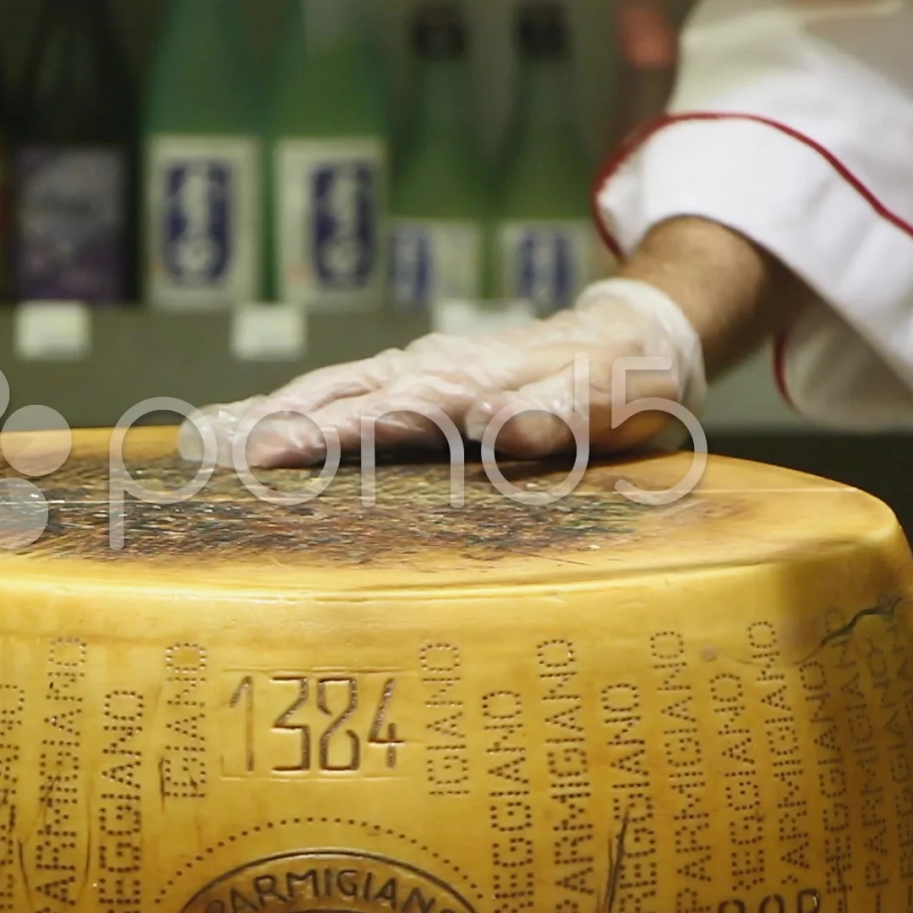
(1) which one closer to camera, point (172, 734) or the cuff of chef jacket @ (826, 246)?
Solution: point (172, 734)
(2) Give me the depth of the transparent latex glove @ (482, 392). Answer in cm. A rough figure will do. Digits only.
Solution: 86
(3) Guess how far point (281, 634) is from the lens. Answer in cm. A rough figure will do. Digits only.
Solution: 65
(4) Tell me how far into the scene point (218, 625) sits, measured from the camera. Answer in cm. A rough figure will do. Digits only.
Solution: 65
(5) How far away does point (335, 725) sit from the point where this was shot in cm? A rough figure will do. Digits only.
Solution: 64
